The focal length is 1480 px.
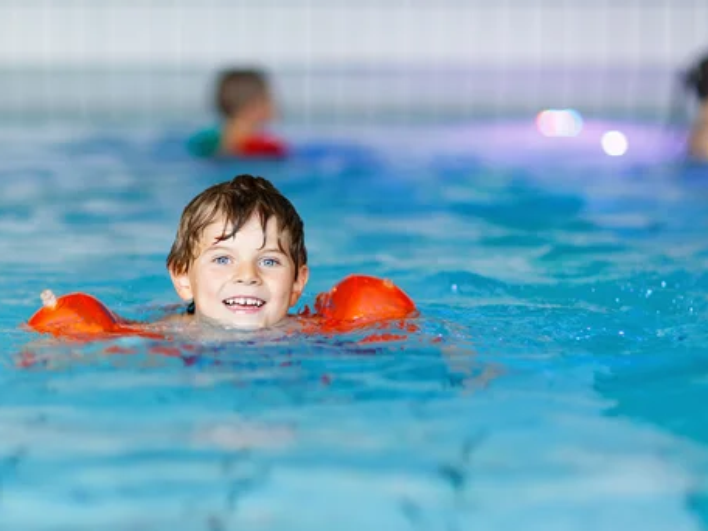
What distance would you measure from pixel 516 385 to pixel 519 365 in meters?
0.19

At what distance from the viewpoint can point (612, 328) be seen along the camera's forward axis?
12.8 feet

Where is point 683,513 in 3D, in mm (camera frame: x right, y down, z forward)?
(541, 406, 2424)

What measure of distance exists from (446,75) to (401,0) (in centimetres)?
65

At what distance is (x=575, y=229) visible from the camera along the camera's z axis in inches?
231

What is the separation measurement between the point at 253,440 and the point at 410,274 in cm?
223

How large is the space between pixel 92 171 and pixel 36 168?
326 millimetres

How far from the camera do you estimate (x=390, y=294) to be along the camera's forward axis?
3.68 m

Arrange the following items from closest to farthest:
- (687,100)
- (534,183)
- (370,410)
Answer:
(370,410) → (534,183) → (687,100)

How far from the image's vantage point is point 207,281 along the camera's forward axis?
138 inches

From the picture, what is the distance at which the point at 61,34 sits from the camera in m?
11.0

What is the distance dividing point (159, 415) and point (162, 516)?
577 millimetres

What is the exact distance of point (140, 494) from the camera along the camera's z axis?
2.49 metres

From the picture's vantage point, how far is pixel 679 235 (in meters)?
5.62

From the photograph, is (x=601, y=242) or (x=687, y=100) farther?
(x=687, y=100)

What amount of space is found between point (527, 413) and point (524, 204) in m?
3.68

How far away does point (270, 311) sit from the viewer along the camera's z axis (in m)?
3.50

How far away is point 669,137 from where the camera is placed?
9.33 meters

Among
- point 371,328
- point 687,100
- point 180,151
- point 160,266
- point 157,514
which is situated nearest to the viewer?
point 157,514

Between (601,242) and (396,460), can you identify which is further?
(601,242)

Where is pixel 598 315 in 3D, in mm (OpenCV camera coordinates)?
(673, 139, 4071)

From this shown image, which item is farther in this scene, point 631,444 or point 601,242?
point 601,242

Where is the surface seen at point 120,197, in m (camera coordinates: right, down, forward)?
(-1.06, -0.31, 6.73)
